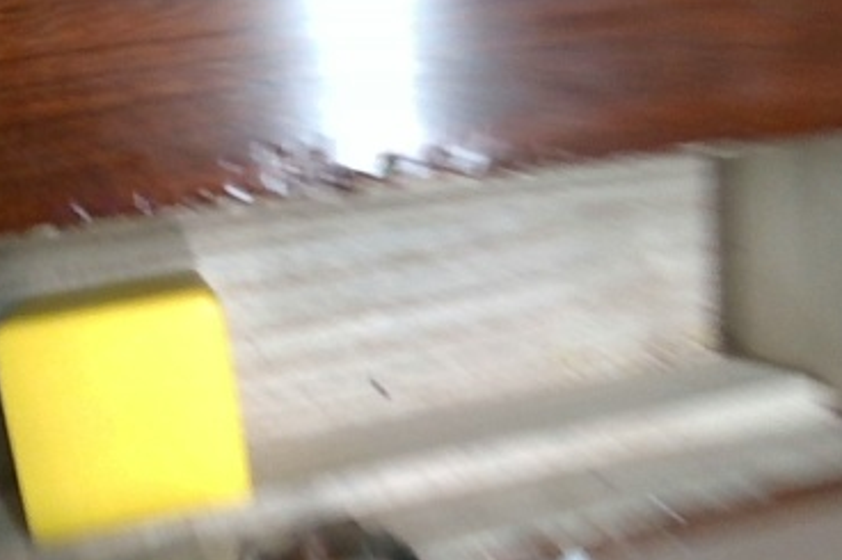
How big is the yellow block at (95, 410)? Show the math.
Actual size ~ 5.4 cm
Opposite edges: (7, 429), (235, 381)
Size in pixels = sqrt((235 - 7)**2 + (429 - 381)**2) = 233 px
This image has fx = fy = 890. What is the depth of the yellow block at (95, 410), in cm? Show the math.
Depth = focal length * actual size / size in pixels = 890 * 5.4 / 233 = 20.6 cm
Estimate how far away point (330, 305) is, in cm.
25.2
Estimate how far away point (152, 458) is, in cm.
21.2
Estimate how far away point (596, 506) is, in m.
0.209
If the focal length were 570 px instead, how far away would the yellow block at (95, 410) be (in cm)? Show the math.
Depth = focal length * actual size / size in pixels = 570 * 5.4 / 233 = 13.2 cm
